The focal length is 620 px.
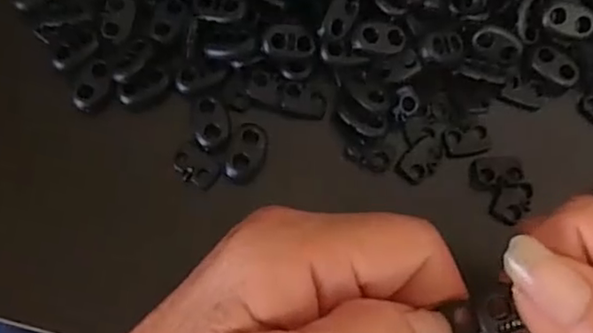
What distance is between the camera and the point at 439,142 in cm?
24.4

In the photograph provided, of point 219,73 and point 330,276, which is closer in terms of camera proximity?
point 330,276

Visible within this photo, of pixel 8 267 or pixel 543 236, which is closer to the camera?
pixel 543 236

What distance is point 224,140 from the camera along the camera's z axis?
232 millimetres

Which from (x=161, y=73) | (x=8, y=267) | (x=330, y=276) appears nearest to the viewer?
(x=330, y=276)

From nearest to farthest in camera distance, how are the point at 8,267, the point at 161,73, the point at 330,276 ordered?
the point at 330,276, the point at 161,73, the point at 8,267

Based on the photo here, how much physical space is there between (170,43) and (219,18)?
0.022 metres

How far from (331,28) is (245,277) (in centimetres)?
11.3

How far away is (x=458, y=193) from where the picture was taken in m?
0.249

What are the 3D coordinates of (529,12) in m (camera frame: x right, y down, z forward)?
(0.093, -0.061, 0.254)

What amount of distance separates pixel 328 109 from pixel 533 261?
0.360 ft

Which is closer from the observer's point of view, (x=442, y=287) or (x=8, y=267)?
(x=442, y=287)

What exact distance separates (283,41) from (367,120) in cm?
4.5

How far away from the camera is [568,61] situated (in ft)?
0.827

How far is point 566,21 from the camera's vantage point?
0.815ft

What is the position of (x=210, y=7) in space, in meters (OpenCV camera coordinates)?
(-0.033, -0.060, 0.232)

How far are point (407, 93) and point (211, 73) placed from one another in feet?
0.248

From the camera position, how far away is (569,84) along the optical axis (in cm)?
25.3

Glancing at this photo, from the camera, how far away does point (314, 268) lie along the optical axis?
0.503 feet

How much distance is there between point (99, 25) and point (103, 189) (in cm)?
29.0

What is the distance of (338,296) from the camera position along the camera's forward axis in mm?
157

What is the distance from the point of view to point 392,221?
0.549 ft

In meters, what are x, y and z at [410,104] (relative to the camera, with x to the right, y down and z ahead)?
(0.043, -0.023, 0.237)
